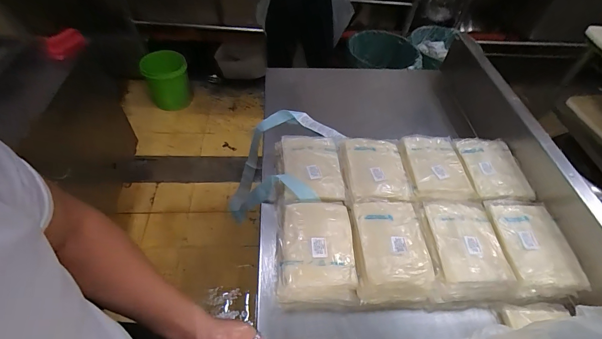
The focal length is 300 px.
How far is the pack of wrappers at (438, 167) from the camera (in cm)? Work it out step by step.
Endpoints: (399, 140), (477, 198)
Actual span ≈ 23.9 cm
Span in pixels = sqrt((477 - 399)^2 + (198 - 140)^2) = 97 px
Depth = focal length * actual span / span in pixels = 300 * 23.9 / 97 = 73.9 cm
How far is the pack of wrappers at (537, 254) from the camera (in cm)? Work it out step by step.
Endpoints: (483, 202), (590, 289)
Actual span ≈ 29.4 cm
Span in pixels = sqrt((590 - 483)^2 + (289 - 202)^2) = 138 px
Depth = focal length * actual span / span in pixels = 300 * 29.4 / 138 = 63.9 cm
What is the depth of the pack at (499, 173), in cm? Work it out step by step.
Endpoints: (452, 140), (535, 199)
Actual span ≈ 25.5 cm
Span in pixels = sqrt((535 - 452)^2 + (199 - 140)^2) = 102 px
Depth = focal length * actual span / span in pixels = 300 * 25.5 / 102 = 75.0 cm
